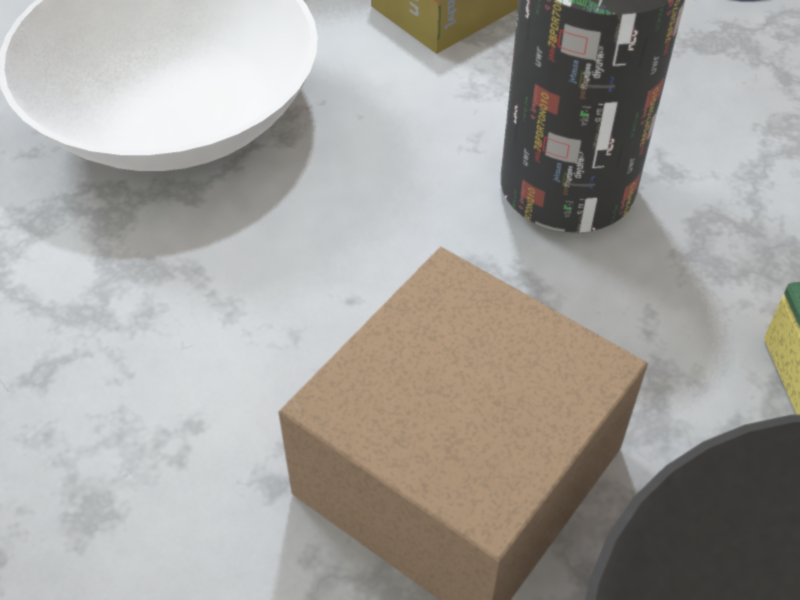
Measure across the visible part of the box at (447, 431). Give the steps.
Physical size ≈ 10.9 cm
Edge pixels: (366, 546), (540, 302)
Size in pixels = √((540 - 366)² + (546 - 302)²) = 300 px
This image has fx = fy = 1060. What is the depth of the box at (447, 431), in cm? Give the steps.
Distance = focal length · physical size / size in pixels = 1060 · 10.9 / 300 = 38.5 cm
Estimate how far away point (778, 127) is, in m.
0.536
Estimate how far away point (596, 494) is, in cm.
40.8
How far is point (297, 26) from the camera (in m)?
0.530
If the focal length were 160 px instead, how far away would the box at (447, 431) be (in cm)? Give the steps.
Distance = focal length · physical size / size in pixels = 160 · 10.9 / 300 = 5.8 cm
